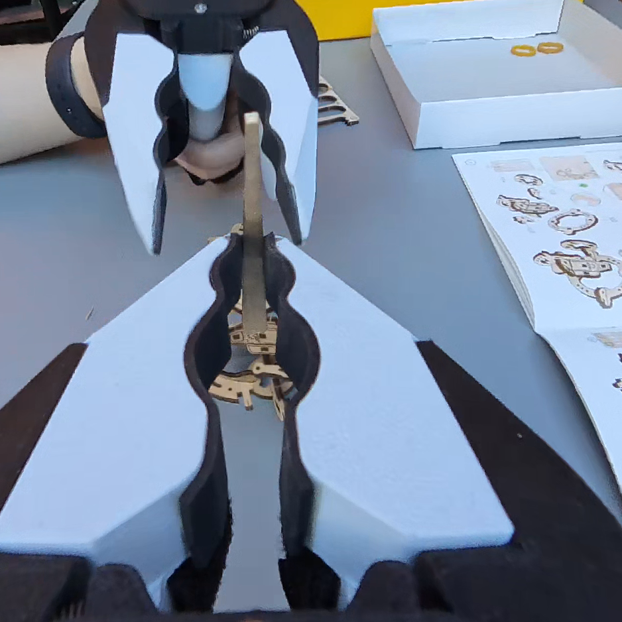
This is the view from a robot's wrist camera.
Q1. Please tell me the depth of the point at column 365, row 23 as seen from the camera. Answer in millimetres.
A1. roughly 493 mm

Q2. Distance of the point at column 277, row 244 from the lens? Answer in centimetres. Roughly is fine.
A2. roughly 12 cm

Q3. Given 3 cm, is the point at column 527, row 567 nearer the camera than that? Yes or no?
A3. no

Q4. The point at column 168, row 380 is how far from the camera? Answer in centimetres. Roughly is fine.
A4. roughly 9 cm

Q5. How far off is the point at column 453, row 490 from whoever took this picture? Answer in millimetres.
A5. roughly 73 mm

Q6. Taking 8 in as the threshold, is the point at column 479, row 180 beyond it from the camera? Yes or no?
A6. yes

